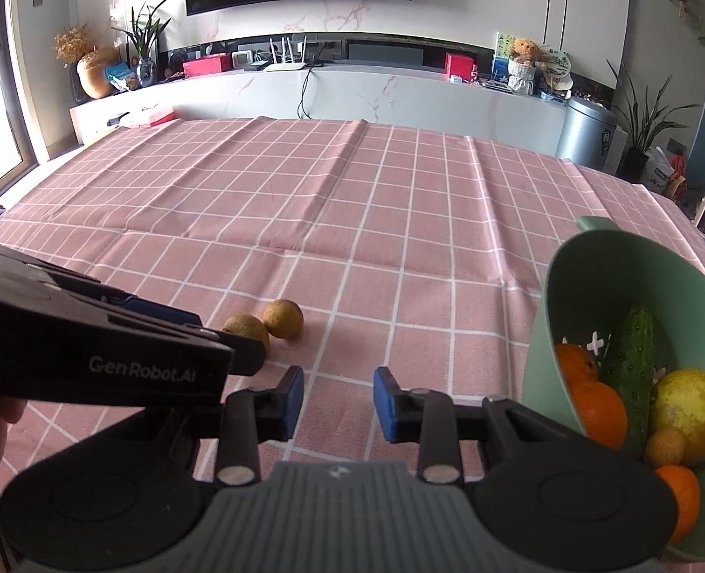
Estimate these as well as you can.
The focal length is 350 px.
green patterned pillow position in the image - Not in frame
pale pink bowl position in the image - Can't see any pale pink bowl
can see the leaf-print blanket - No
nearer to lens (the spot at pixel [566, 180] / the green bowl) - The green bowl
